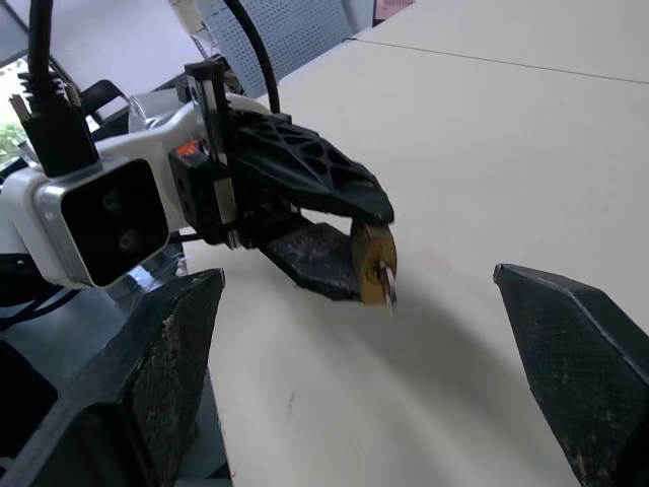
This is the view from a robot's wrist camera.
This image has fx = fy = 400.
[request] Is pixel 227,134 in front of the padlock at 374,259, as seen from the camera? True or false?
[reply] false
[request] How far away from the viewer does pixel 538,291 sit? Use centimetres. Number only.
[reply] 8.2
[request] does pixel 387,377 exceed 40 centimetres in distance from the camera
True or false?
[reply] false
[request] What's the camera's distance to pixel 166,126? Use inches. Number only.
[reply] 7.0
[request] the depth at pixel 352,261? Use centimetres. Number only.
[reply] 13.4
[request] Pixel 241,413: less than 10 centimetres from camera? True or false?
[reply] false
